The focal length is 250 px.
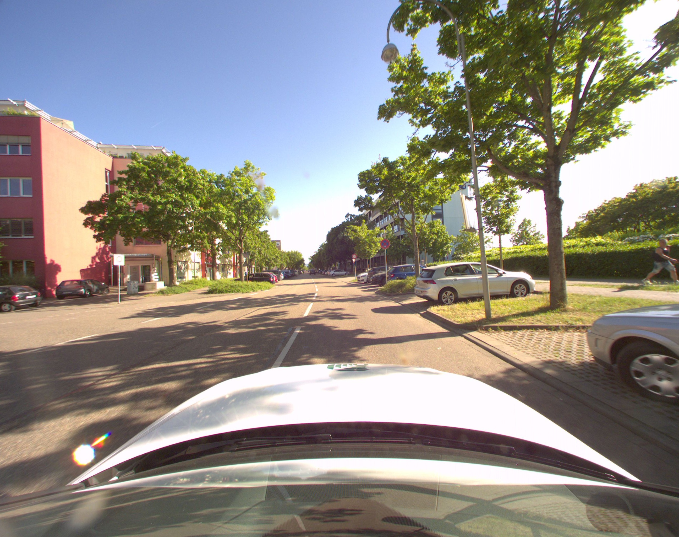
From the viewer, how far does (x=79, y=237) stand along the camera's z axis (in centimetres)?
2438

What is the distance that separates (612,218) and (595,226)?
1526 millimetres

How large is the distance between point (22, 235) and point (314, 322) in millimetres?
30125

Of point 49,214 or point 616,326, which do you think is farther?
point 49,214

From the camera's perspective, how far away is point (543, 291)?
6918 millimetres

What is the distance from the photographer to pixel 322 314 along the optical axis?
27.4ft

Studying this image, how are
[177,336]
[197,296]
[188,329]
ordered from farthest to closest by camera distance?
[197,296] > [188,329] > [177,336]

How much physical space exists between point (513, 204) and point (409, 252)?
102 ft

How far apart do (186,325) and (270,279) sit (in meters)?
18.4

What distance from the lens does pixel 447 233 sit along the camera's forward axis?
155 ft

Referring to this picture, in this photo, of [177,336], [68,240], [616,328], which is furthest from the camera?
[68,240]

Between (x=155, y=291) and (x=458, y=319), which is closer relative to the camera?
(x=458, y=319)

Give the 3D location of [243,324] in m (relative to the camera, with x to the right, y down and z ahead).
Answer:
(-2.92, 1.64, 7.35)

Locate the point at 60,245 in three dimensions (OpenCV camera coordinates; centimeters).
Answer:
(-2509, -184, 2251)

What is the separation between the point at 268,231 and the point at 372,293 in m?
39.9

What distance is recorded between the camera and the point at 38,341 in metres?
6.68

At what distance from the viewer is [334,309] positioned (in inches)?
369

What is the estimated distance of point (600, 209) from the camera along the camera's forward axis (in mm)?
27099

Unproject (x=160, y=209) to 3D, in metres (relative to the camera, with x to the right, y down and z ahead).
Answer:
(-12.72, -3.92, 17.56)

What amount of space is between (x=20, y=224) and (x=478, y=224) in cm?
3661

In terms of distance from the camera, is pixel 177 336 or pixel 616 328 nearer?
pixel 616 328

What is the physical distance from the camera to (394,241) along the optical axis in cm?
4610

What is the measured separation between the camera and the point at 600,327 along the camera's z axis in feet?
10.6
